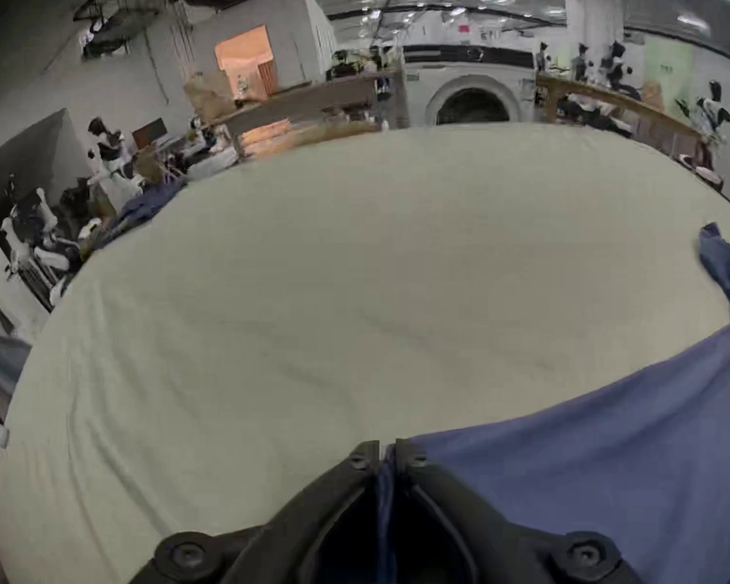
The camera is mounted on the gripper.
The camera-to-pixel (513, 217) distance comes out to 10.8 inches.
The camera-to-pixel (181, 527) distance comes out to 4.2 inches.
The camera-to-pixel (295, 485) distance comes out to 5.0 inches.
